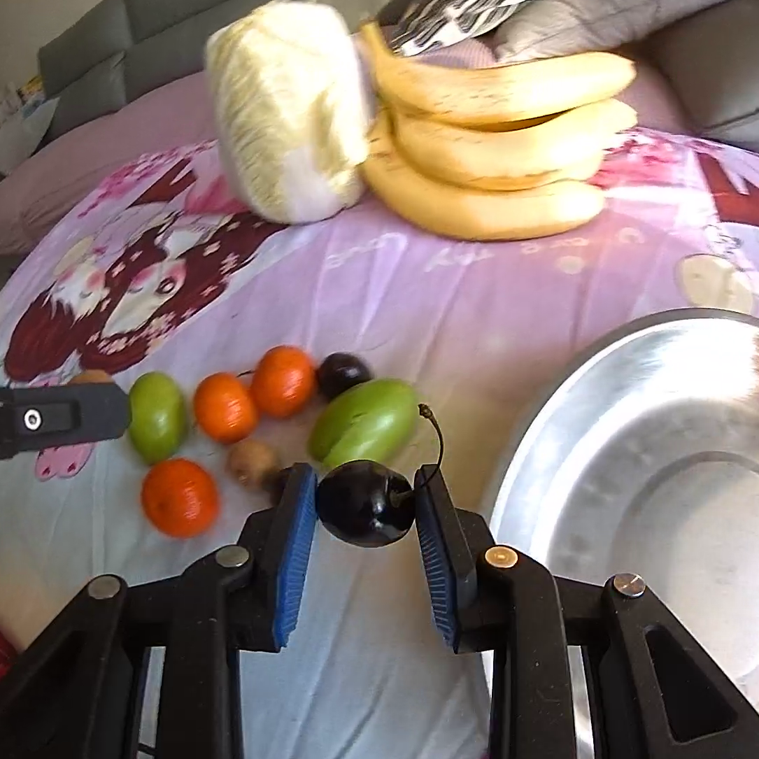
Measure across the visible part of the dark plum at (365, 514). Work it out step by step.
Physical span: about 2.5 cm
Edges: (365, 459), (365, 548)
Span in the image = 548 - 459 = 89 px
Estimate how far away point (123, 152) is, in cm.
72.6
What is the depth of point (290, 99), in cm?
21.6
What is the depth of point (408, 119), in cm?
24.9
